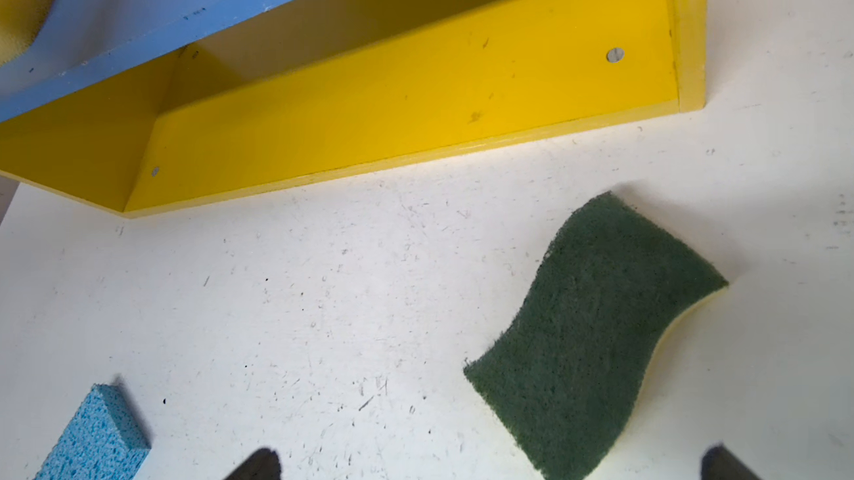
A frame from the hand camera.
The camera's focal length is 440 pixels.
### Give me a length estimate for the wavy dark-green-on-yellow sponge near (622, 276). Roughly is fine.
11 centimetres

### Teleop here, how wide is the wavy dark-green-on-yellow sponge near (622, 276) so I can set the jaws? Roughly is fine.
6 centimetres

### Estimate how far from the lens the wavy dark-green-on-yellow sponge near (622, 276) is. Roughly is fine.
20 centimetres

